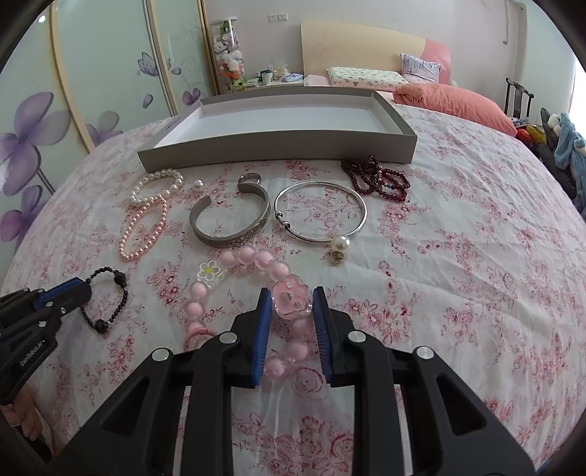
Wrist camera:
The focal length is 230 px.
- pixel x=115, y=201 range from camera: 0.218 m.
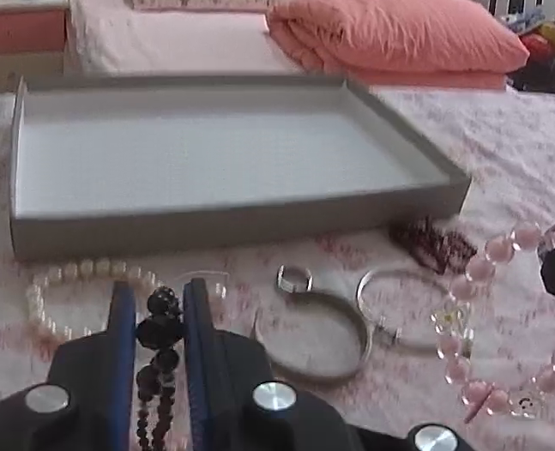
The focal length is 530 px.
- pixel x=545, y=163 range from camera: 0.527 m.
